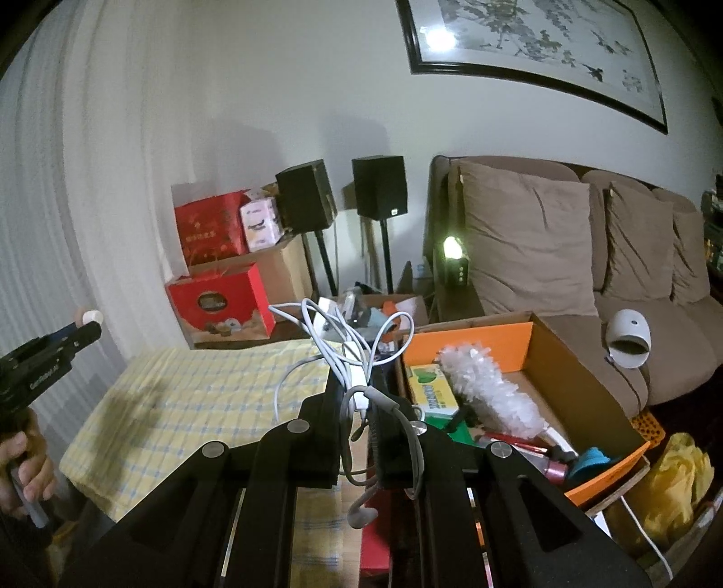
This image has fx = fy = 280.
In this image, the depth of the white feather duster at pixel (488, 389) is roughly 31.9 centimeters.
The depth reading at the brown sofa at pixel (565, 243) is 75.5 centimeters.
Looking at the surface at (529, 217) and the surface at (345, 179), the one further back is the surface at (345, 179).
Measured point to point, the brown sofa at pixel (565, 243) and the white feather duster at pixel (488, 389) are 78.0 centimeters apart.
